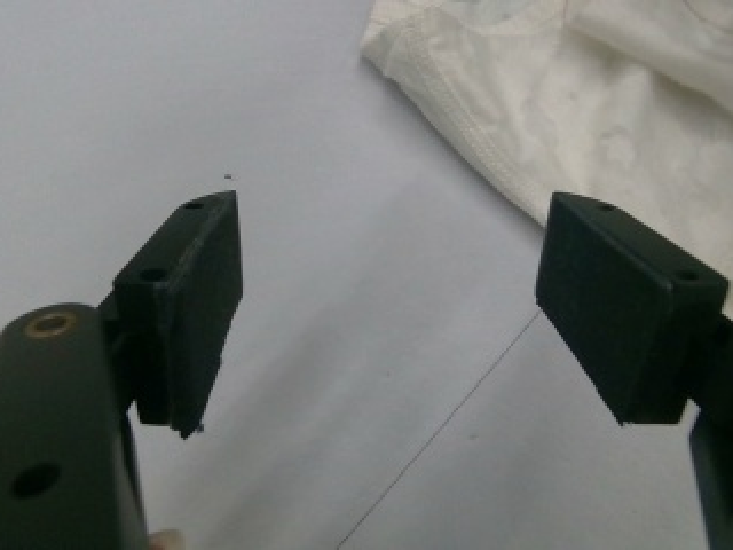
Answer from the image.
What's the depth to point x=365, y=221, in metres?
~0.167 m.

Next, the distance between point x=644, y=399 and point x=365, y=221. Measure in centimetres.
~10.4 cm.

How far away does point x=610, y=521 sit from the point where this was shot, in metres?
~0.138 m.

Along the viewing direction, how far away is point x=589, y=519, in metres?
~0.138 m.

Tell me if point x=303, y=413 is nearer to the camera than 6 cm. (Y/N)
N.

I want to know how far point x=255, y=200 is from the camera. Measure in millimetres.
~167 mm.

